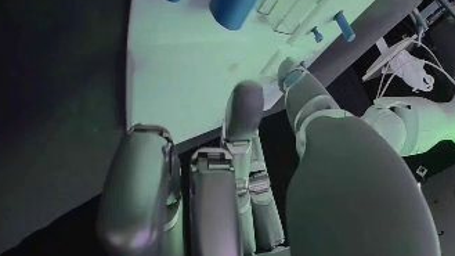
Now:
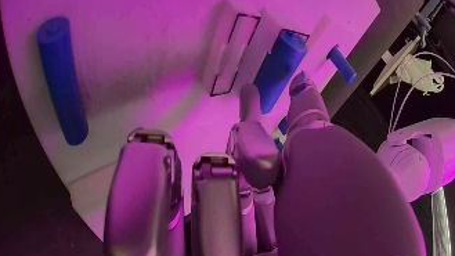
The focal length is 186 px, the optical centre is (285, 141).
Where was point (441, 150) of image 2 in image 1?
[418, 121]
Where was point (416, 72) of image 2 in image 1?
[409, 68]
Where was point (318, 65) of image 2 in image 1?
[325, 23]
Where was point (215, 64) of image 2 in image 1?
out of view
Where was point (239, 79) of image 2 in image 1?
[276, 8]
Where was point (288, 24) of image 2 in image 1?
out of view
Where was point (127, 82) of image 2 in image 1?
out of view
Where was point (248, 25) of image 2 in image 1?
out of view
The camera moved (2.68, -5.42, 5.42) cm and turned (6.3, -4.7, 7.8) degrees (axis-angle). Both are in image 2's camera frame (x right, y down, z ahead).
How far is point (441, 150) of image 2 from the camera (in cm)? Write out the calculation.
In image 1: (418, 121)
Lens distortion: too large to triangulate
Depth ≈ 27.3 cm
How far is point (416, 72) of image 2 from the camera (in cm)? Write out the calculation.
In image 1: (409, 68)
Lens distortion: too large to triangulate
Depth ≈ 133.0 cm
